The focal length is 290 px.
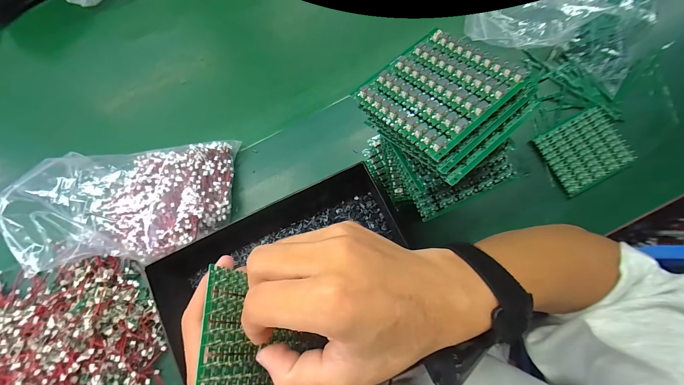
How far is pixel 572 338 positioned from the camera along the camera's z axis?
9.43 inches

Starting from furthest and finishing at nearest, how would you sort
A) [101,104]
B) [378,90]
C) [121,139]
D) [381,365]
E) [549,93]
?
[121,139] → [101,104] → [549,93] → [378,90] → [381,365]

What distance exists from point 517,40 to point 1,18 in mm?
781

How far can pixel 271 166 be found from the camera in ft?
1.24

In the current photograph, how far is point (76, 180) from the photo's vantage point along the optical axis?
301 millimetres

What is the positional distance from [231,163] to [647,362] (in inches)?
16.02

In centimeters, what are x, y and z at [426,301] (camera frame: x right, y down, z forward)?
(4.4, 5.7, 15.0)

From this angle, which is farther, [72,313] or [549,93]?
[549,93]

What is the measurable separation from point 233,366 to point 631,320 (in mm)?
276

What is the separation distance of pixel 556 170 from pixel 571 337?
193 millimetres

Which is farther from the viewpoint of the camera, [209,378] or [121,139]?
[121,139]

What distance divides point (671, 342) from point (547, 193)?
0.19m

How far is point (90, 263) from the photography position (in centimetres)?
35.3

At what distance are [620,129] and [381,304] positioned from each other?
0.40m

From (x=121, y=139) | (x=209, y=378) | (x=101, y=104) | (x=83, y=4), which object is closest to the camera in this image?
(x=209, y=378)

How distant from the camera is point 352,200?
1.053 feet

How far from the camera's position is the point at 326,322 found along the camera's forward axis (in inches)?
4.76

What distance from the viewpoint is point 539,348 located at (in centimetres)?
26.4

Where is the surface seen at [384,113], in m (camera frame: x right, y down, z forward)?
(0.028, -0.053, 0.194)

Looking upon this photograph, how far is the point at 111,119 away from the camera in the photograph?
1.988 feet

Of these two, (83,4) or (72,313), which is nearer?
(72,313)

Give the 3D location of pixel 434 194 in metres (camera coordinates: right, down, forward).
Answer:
(0.080, 0.002, 0.248)

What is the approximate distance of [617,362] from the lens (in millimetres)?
204
